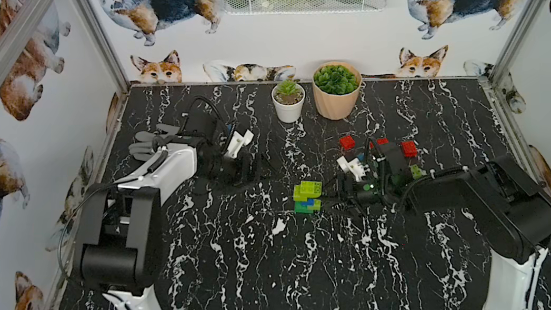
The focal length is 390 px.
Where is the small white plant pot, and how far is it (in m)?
(289, 98), 1.099 m
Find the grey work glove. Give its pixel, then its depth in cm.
(141, 148), 107.9 cm
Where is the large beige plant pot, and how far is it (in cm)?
(336, 86), 107.1 cm
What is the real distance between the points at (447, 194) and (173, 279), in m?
0.602
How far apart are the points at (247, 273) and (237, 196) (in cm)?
19.4
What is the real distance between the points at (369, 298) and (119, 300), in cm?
51.9
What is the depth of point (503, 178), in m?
0.599
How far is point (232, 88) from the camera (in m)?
1.238
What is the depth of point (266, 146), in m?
1.091
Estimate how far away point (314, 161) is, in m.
1.057
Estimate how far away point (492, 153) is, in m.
1.070
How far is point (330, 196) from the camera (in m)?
0.869
